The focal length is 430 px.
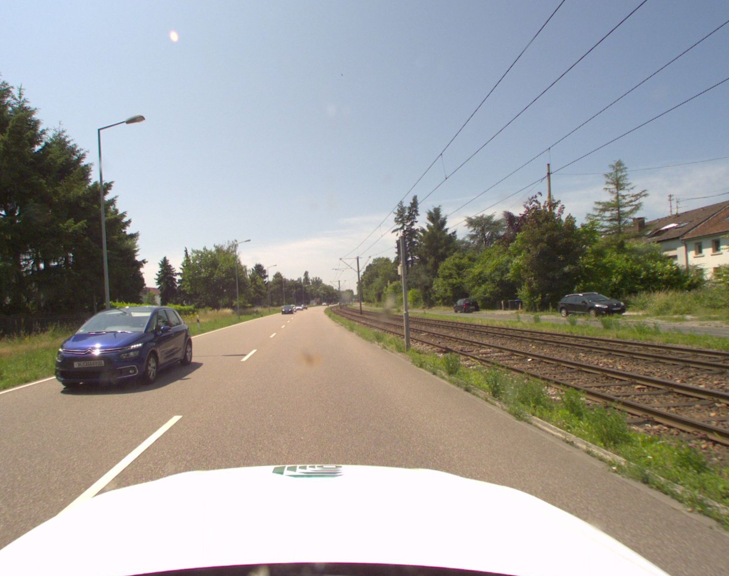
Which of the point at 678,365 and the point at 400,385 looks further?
the point at 678,365

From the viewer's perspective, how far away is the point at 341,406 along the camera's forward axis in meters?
6.19

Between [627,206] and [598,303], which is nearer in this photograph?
[598,303]

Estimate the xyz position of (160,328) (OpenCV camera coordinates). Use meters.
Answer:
(-4.65, 0.91, 9.05)

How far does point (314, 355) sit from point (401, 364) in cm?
301

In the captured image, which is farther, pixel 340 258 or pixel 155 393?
pixel 340 258

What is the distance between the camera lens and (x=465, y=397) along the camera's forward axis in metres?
7.04

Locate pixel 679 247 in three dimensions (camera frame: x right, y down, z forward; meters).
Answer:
(33.50, -4.27, 52.43)

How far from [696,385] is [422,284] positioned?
58.4m

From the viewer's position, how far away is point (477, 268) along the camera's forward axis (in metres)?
47.6

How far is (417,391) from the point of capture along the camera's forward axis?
299 inches

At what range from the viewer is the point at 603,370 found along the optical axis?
9150 mm

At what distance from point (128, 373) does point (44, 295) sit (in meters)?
25.0

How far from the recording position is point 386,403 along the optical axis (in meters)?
6.60

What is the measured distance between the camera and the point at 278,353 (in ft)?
43.2

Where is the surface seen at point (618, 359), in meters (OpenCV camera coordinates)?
(5.68, 1.65, 10.75)

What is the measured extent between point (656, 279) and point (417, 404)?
43400 mm

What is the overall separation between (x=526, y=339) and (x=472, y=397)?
32.1 feet

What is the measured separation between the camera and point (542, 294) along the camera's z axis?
34913mm

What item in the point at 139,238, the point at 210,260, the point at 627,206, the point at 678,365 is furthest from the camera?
the point at 210,260

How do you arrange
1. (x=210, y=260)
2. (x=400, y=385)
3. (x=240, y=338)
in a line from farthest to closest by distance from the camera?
(x=210, y=260) → (x=240, y=338) → (x=400, y=385)

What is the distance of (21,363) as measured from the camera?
10.4 meters

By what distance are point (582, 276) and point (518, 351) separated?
26.7 m
